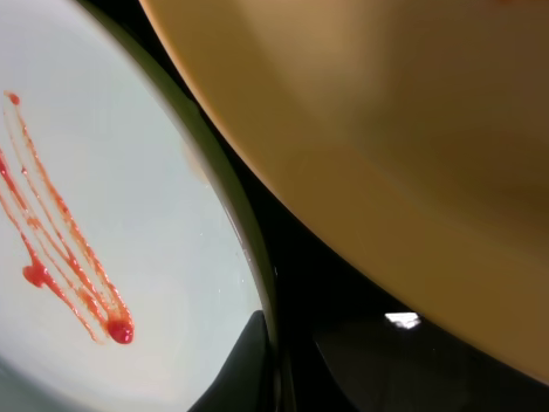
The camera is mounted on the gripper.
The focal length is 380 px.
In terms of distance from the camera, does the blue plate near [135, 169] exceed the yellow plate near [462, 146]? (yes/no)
yes
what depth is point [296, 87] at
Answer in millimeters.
69 millimeters
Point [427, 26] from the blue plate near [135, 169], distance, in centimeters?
7.6 centimeters
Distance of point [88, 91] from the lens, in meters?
0.097 meters
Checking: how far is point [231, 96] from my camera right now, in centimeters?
6.8 centimeters
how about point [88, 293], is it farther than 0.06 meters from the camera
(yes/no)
yes
